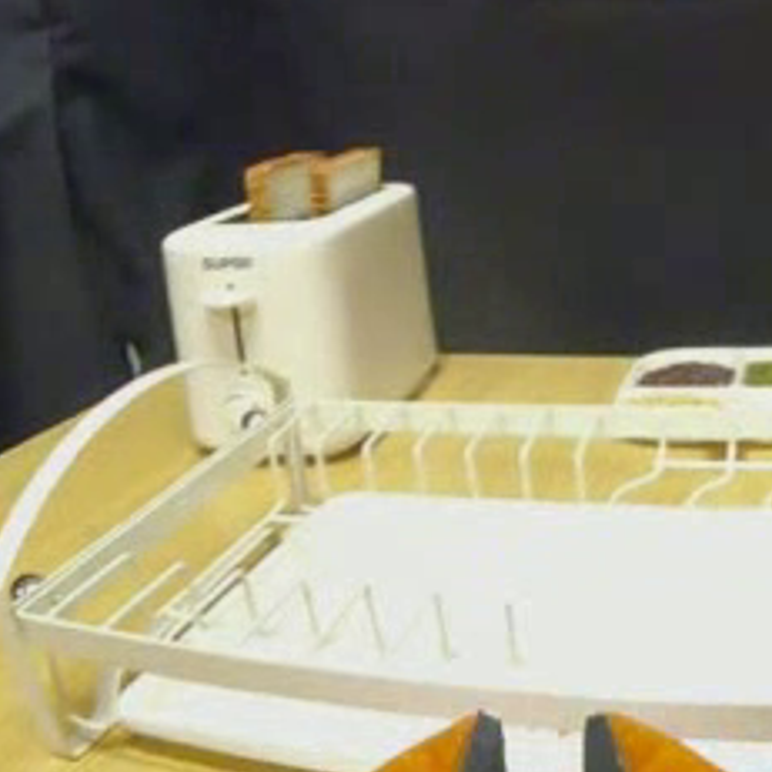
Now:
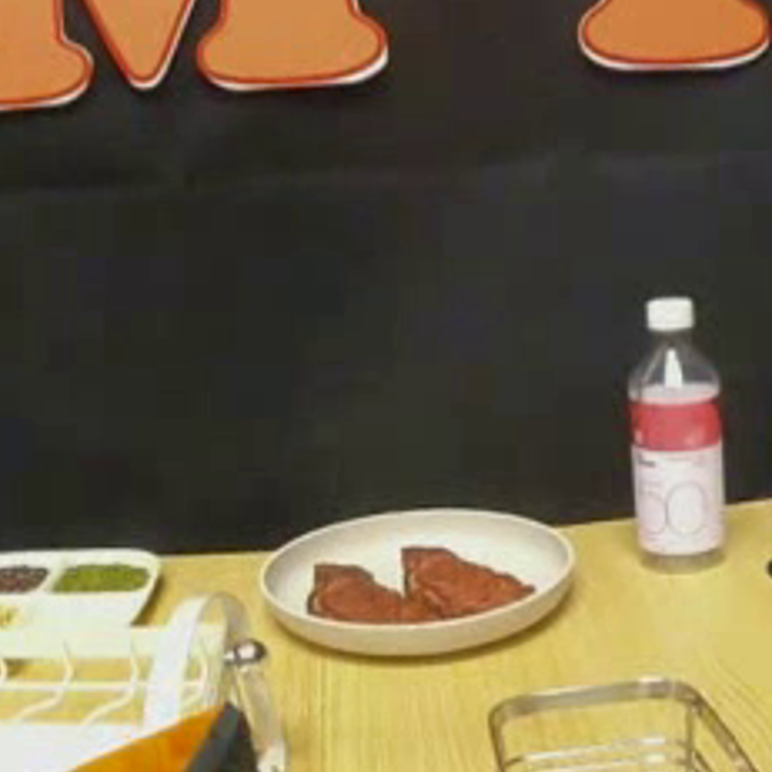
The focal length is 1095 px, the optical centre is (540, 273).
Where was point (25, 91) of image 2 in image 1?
out of view
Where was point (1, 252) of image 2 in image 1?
[677, 57]
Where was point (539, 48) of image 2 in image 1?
out of view
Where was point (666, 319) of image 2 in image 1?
out of view
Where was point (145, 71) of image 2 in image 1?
out of view
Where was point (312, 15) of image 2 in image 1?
out of view
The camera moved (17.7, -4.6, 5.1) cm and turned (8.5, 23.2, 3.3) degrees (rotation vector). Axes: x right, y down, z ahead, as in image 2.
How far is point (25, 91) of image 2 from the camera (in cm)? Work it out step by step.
Same point in image 1: out of view, so can't triangulate
Depth by eye: about 78.1 cm
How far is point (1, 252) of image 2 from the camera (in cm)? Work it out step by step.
Same point in image 1: (677, 57)
Lens distortion: too large to triangulate
Depth by eye: about 78.7 cm
